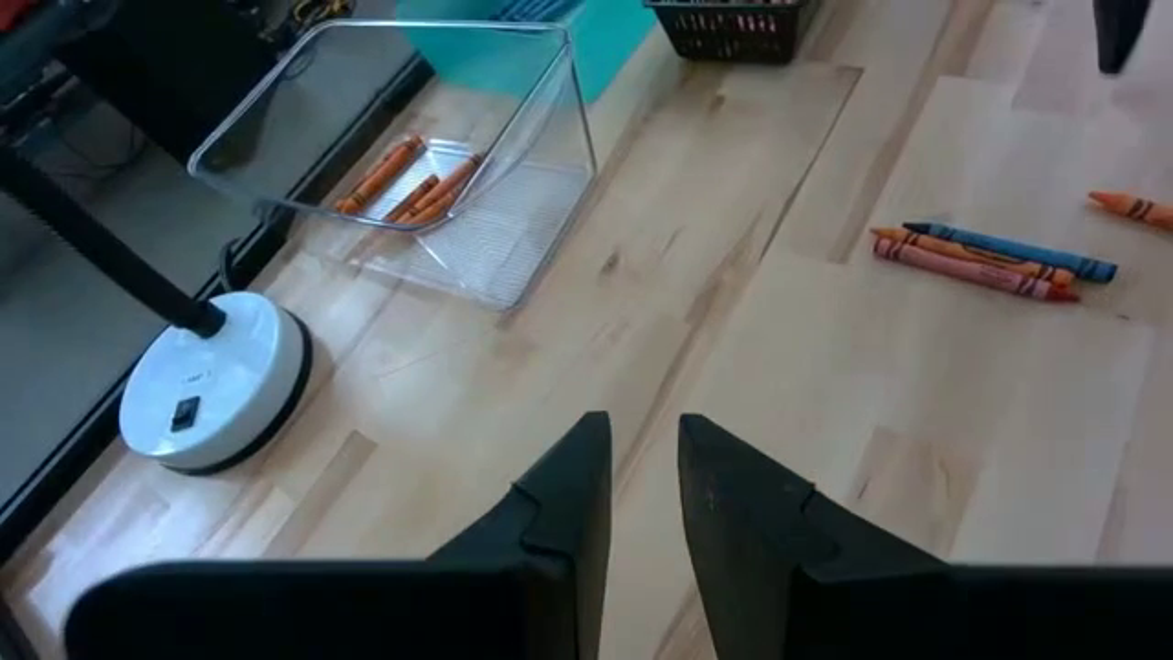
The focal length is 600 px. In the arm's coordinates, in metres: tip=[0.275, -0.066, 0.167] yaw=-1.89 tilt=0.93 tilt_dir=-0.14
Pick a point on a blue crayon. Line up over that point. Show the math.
Blue crayon: pixel (1096, 272)
Where the gripper would land: (718, 593)
Error right in the picture: about 0.190 m
Error up in the picture: about 0.127 m
Picture right, in the arm's axes = (cos(yaw), sin(yaw)) = (cos(-1.89), sin(-1.89)) = (-0.314, -0.949)
Picture up, in the arm's axes = (-sin(yaw), cos(yaw)) = (0.949, -0.314)
Move = error right * picture right + error up * picture up = 0.190 * (-0.314, -0.949) + 0.127 * (0.949, -0.314) = (0.061, -0.220) m
New position = tip + move = (0.275, -0.066) + (0.061, -0.220) = (0.336, -0.286) m
Distance to move = sqrt(0.061^2 + (-0.220)^2) = 0.228 m
Lined up already (within 0.02 m)? 0.228 >= 0.02, so no
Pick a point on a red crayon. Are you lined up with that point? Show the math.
Red crayon: pixel (979, 274)
Where the gripper would land: (718, 593)
Error right in the picture: about 0.143 m
Error up in the picture: about 0.137 m
Picture right, in the arm's axes = (cos(yaw), sin(yaw)) = (cos(-1.89), sin(-1.89)) = (-0.314, -0.949)
Picture up, in the arm's axes = (-sin(yaw), cos(yaw)) = (0.949, -0.314)
Move = error right * picture right + error up * picture up = 0.143 * (-0.314, -0.949) + 0.137 * (0.949, -0.314) = (0.085, -0.179) m
New position = tip + move = (0.275, -0.066) + (0.085, -0.179) = (0.360, -0.245) m
Distance to move = sqrt(0.085^2 + (-0.179)^2) = 0.198 m
Lined up (within 0.02 m)? 0.198 >= 0.02, so no
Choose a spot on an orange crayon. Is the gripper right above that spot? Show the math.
Orange crayon: pixel (939, 246)
Where the gripper would land: (718, 593)
Error right in the picture: about 0.130 m
Error up in the picture: about 0.157 m
Picture right, in the arm's axes = (cos(yaw), sin(yaw)) = (cos(-1.89), sin(-1.89)) = (-0.314, -0.949)
Picture up, in the arm's axes = (-sin(yaw), cos(yaw)) = (0.949, -0.314)
Move = error right * picture right + error up * picture up = 0.130 * (-0.314, -0.949) + 0.157 * (0.949, -0.314) = (0.108, -0.173) m
New position = tip + move = (0.275, -0.066) + (0.108, -0.173) = (0.383, -0.239) m
Distance to move = sqrt(0.108^2 + (-0.173)^2) = 0.204 m
Lined up (within 0.02 m)? 0.204 >= 0.02, so no
